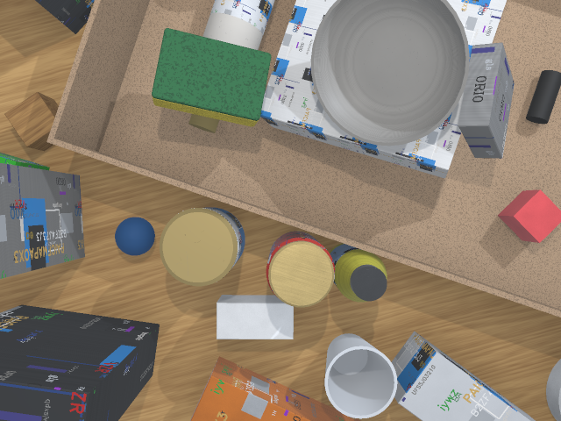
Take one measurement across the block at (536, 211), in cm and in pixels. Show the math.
Physical size ≈ 5.1 cm
Endpoints: (515, 233), (549, 198)
Apparent size = sqrt((549 - 515)^2 + (233 - 198)^2) = 49 px
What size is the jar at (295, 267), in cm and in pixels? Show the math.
Physical size ≈ 6.4 cm
Endpoints: (273, 245), (324, 295)
Apparent size = sqrt((324 - 273)^2 + (295 - 245)^2) = 71 px
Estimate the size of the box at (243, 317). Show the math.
Physical size ≈ 8.0 cm
Endpoints: (216, 317), (293, 317)
Apparent size = 293 - 216 = 77 px
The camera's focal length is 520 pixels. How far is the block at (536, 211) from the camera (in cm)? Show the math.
Distance from the camera = focal length * physical size / apparent size = 520 * 5.1 / 49 = 54.1 cm
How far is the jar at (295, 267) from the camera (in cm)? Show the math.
Distance from the camera = focal length * physical size / apparent size = 520 * 6.4 / 71 = 46.9 cm
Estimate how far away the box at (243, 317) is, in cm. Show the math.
Distance from the camera = focal length * physical size / apparent size = 520 * 8.0 / 77 = 54.0 cm
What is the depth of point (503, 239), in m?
0.592
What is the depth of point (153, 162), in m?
0.592
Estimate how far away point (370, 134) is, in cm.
49.6
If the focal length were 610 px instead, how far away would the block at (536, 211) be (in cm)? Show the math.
Distance from the camera = focal length * physical size / apparent size = 610 * 5.1 / 49 = 63.5 cm
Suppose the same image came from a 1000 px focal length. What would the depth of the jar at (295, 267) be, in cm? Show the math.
Distance from the camera = focal length * physical size / apparent size = 1000 * 6.4 / 71 = 90.1 cm
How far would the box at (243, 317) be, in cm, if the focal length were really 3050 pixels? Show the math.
Distance from the camera = focal length * physical size / apparent size = 3050 * 8.0 / 77 = 316.9 cm
